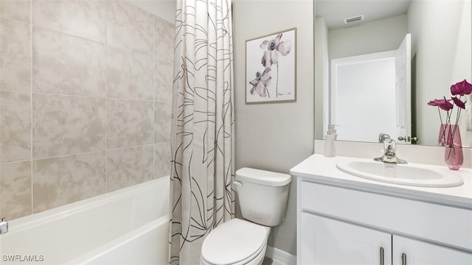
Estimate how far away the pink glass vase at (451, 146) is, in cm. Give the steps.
Edges: (447, 124), (454, 170)
Real span: about 24.1 cm
Span in pixels = sqrt((454 - 447)^2 + (170 - 124)^2) = 47 px
Focal length: about 200 px
Distance = focal length * real span / span in pixels = 200 * 24.1 / 47 = 102.6 cm
